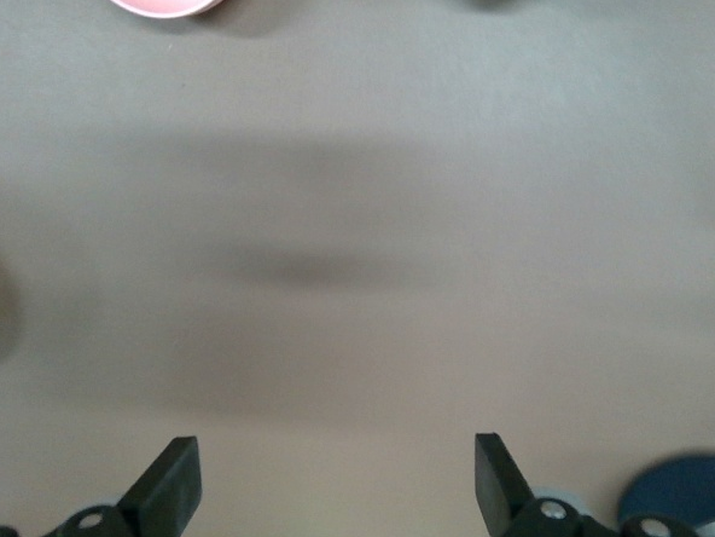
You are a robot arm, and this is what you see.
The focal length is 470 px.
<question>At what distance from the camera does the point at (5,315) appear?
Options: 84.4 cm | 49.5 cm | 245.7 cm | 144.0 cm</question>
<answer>49.5 cm</answer>
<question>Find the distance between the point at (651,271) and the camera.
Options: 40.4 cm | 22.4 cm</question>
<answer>40.4 cm</answer>
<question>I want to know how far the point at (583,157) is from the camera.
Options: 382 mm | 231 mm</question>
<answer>382 mm</answer>
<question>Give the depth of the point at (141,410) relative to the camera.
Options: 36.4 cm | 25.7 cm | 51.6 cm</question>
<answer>51.6 cm</answer>
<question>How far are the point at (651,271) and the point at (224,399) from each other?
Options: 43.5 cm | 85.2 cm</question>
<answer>43.5 cm</answer>
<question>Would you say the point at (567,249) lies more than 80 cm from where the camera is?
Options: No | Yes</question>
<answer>No</answer>
